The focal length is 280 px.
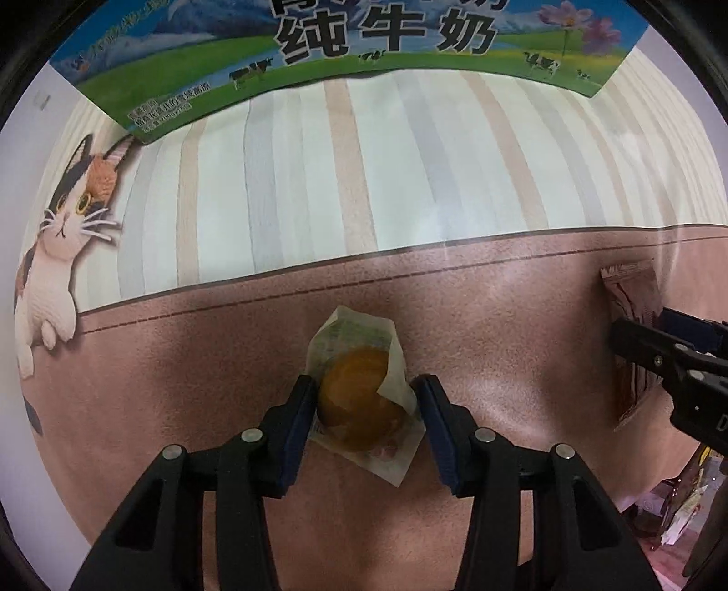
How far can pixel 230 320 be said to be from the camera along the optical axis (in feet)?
0.395

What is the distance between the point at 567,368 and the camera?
113mm

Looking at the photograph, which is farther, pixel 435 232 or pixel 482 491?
pixel 435 232

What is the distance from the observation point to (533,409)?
0.366 ft

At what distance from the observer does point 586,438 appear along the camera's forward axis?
0.352ft

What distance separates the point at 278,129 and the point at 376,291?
105mm

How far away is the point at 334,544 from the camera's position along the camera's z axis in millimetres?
107

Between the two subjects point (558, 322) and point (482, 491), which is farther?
point (558, 322)

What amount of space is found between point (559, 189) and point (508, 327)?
8.9cm

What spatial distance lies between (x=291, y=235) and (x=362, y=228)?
0.108ft

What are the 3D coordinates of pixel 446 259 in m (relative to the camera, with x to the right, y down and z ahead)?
(0.037, -0.022, 0.120)

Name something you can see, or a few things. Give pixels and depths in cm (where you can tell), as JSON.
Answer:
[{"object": "blue-and-green milk carton box", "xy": [364, 41]}, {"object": "clear wrapper", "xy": [359, 400]}, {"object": "mat", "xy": [455, 318], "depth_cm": 11.8}]

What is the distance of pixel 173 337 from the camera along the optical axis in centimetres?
12.0

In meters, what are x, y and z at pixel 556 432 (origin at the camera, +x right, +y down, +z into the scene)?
(0.100, 0.065, 0.109)

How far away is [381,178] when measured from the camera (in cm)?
12.4

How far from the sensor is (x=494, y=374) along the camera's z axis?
11.5cm

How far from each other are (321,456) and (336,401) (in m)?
0.039
